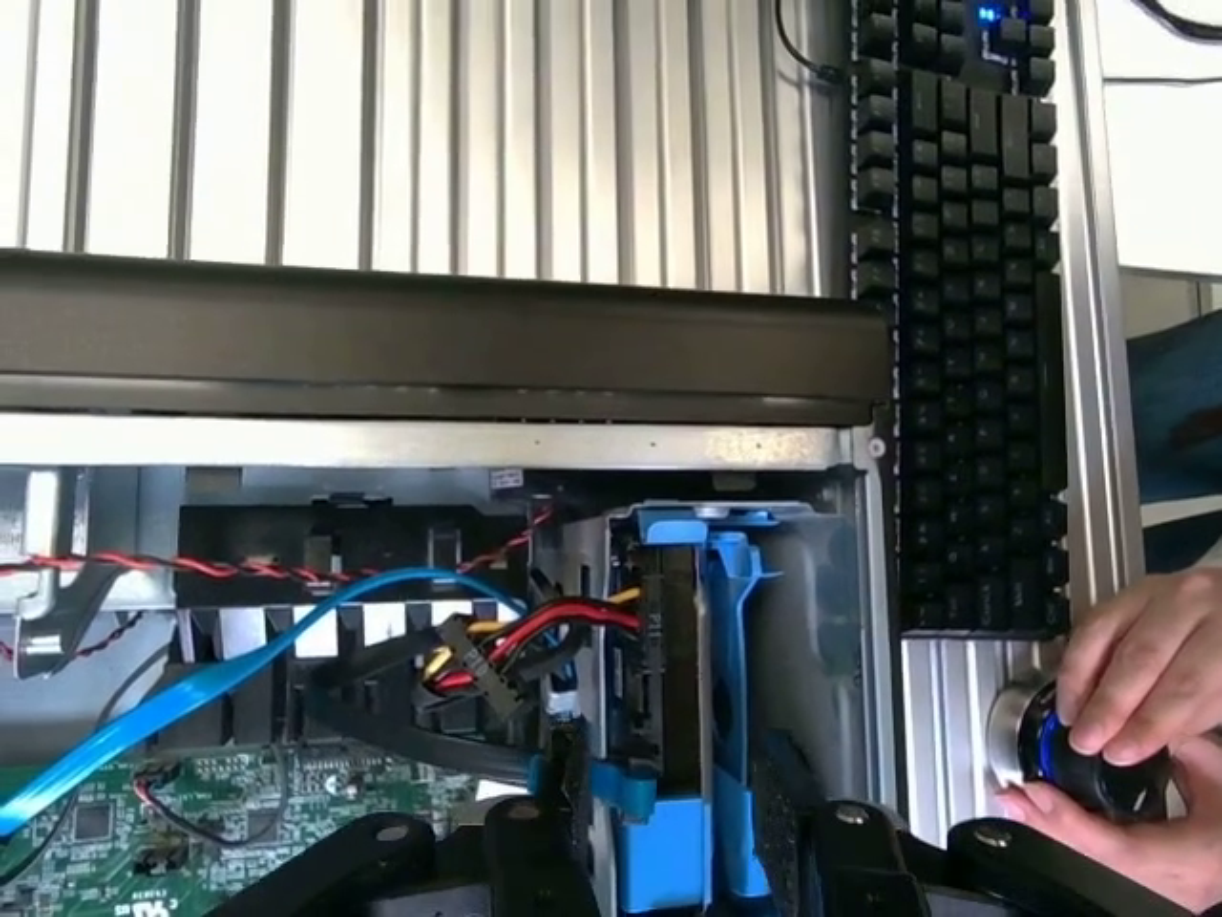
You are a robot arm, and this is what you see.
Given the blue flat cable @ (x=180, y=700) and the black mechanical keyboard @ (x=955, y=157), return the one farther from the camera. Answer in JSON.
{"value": "black mechanical keyboard"}
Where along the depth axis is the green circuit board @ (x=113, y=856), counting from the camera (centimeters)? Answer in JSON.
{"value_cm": 27.8}
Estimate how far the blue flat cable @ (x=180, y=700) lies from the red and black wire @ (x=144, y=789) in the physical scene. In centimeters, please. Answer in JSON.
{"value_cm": 12.2}
